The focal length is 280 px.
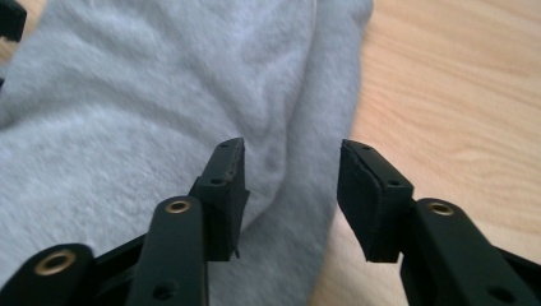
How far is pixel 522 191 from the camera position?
13.2 cm

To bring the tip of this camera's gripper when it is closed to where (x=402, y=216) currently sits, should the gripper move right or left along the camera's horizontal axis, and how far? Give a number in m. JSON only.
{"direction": "right", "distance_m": 0.025}

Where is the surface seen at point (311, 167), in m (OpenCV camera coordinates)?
(0.018, 0.006, 0.116)

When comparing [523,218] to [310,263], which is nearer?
[310,263]

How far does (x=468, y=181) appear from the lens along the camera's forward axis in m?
0.13

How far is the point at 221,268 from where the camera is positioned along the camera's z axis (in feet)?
0.31

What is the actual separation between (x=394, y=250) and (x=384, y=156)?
0.245ft

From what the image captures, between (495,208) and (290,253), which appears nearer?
(290,253)

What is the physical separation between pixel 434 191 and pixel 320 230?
67 millimetres

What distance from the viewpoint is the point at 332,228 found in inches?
4.31

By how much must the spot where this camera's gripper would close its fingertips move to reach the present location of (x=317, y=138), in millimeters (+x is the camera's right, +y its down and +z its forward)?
(12, -13, 12)

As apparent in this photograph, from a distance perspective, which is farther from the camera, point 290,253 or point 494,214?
point 494,214

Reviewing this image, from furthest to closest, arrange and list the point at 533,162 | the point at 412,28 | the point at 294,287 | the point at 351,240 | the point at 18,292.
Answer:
1. the point at 412,28
2. the point at 533,162
3. the point at 351,240
4. the point at 294,287
5. the point at 18,292

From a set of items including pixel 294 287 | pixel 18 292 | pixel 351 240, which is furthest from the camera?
pixel 351 240

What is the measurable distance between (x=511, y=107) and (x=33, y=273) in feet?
0.70

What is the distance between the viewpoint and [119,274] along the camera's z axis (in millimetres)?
62

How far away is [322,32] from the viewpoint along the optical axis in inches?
6.29

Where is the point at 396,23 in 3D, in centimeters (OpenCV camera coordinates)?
(8.6, -8.8, 18.8)

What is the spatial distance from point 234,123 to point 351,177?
0.05 meters

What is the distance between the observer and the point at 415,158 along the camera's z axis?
140mm

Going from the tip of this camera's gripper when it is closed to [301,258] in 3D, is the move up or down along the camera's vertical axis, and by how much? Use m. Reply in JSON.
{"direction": "down", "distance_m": 0.031}

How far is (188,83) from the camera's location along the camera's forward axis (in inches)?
4.69

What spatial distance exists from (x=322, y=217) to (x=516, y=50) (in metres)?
0.18

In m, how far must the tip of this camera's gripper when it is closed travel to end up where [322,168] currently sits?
0.01

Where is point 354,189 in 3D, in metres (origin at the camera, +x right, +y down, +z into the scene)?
(0.026, 0.011, 0.085)

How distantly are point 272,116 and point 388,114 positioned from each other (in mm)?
76

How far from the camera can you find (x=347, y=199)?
0.293 feet
